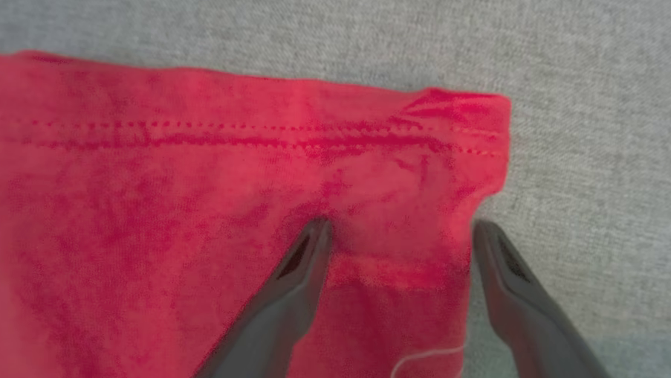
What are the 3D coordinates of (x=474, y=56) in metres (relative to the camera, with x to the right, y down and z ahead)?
(0.045, -0.043, 0.113)

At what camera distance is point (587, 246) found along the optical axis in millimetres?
103

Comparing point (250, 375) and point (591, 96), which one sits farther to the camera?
point (591, 96)

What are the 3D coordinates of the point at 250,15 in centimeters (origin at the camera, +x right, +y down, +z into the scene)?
(-2.7, -5.6, 12.3)

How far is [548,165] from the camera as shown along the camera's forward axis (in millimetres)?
107

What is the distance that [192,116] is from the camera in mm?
117

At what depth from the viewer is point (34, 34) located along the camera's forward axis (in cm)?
13.3

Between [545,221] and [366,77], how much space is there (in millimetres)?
73

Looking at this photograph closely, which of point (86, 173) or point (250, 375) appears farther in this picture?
point (86, 173)

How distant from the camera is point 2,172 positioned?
0.122 metres

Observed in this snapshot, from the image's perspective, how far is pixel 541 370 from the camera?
0.061 m

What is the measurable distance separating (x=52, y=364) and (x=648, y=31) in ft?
0.674

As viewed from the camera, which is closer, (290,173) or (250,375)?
(250,375)

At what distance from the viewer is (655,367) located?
9.8cm

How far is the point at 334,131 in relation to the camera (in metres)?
0.104

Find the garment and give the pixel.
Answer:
[158, 212]

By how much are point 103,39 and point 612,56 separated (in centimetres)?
16.6
